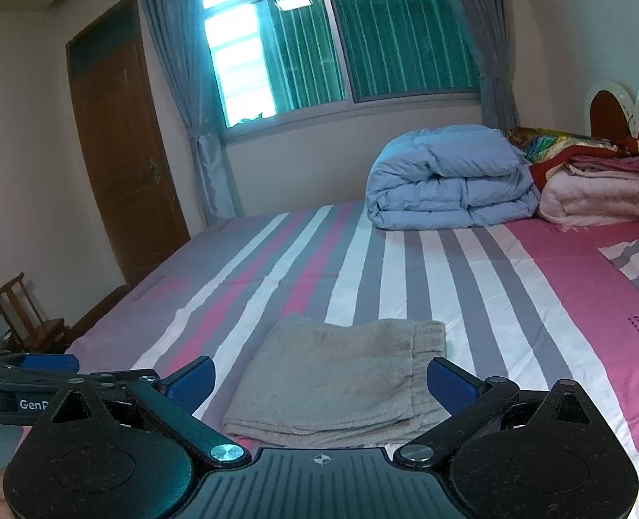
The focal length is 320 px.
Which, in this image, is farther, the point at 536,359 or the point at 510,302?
the point at 510,302

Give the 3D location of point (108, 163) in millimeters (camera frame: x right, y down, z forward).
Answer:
(-1596, -763, 2011)

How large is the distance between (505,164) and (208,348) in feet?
2.906

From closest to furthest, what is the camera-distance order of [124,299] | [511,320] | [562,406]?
[562,406], [511,320], [124,299]

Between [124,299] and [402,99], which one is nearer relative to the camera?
[124,299]

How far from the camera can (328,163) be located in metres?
1.773

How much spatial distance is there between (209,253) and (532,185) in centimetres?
111.5

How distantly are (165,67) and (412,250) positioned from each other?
1.809 meters

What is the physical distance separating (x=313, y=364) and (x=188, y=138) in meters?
1.751

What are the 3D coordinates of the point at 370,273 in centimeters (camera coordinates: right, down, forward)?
(11.6, 3.1, 73.4)

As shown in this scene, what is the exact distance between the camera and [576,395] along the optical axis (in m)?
0.063

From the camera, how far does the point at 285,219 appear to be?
1.370 meters

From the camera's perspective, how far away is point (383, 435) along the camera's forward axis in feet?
1.104

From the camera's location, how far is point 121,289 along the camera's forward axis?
2419mm

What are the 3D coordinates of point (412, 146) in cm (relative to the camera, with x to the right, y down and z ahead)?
(27.5, -34.0, 89.8)

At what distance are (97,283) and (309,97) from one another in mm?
2112

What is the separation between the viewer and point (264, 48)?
168.5 centimetres

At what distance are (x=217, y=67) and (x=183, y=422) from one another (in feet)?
7.310

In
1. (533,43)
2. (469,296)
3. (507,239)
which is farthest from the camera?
(533,43)

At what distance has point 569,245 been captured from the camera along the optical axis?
647mm

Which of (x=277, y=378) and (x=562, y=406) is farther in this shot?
(x=277, y=378)

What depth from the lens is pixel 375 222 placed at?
96.6cm

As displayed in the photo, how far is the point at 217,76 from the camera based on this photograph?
5.903ft
